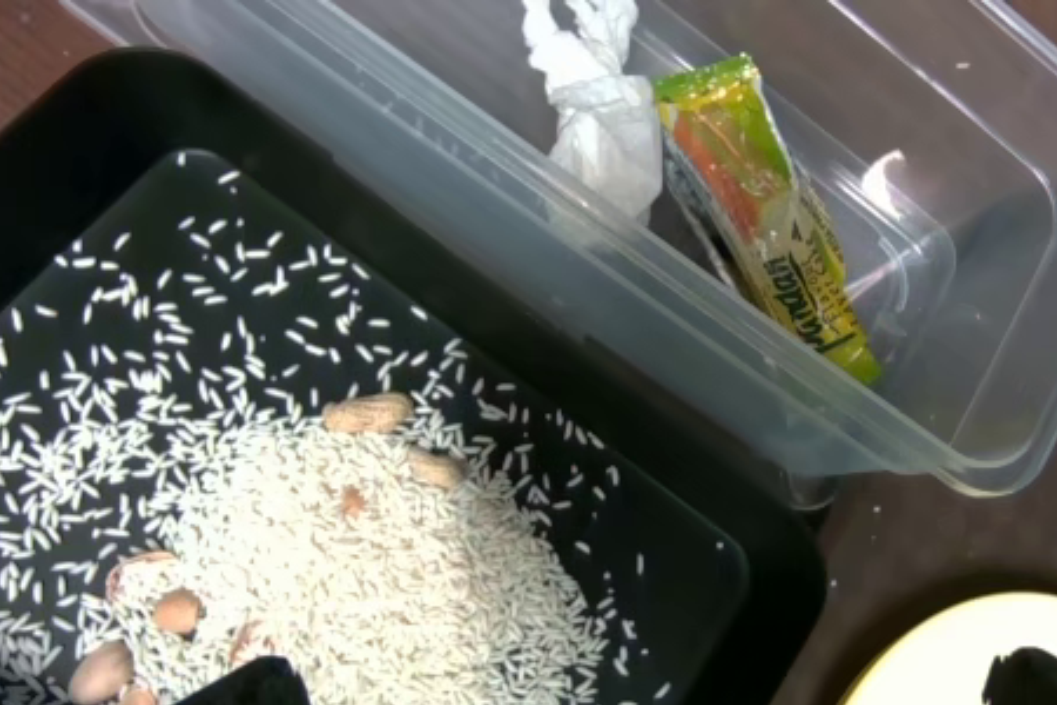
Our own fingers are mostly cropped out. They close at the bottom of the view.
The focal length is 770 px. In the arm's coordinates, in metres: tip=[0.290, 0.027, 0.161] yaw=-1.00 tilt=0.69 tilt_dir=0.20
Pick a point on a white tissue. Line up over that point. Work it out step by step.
White tissue: pixel (607, 149)
Where the gripper would land: (493, 612)
Gap right in the image ≈ 0.027 m
Gap up in the image ≈ 0.151 m
Image right, in the arm's axes = (cos(yaw), sin(yaw)) = (cos(-1.00), sin(-1.00)) = (0.540, -0.841)
Image up, in the arm's axes = (-sin(yaw), cos(yaw)) = (0.841, 0.540)
Move = gap right × image right + gap up × image up = 0.027 × (0.540, -0.841) + 0.151 × (0.841, 0.540) = (0.142, 0.059) m
Goal = tip + move = (0.290, 0.027) + (0.142, 0.059) = (0.432, 0.086) m
Distance to move = √(0.142² + 0.059²) = 0.154 m
Already lined up (within 0.02 m)? 0.154 ≥ 0.02, so no
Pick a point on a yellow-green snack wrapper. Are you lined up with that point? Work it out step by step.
Yellow-green snack wrapper: pixel (748, 196)
Where the gripper would land: (493, 612)
Gap right in the image ≈ 0.082 m
Gap up in the image ≈ 0.148 m
Image right, in the arm's axes = (cos(yaw), sin(yaw)) = (cos(-1.00), sin(-1.00)) = (0.540, -0.841)
Image up, in the arm's axes = (-sin(yaw), cos(yaw)) = (0.841, 0.540)
Move = gap right × image right + gap up × image up = 0.082 × (0.540, -0.841) + 0.148 × (0.841, 0.540) = (0.169, 0.011) m
Goal = tip + move = (0.290, 0.027) + (0.169, 0.011) = (0.459, 0.038) m
Distance to move = √(0.169² + 0.011²) = 0.169 m
Lined up (within 0.02 m)? 0.169 ≥ 0.02, so no
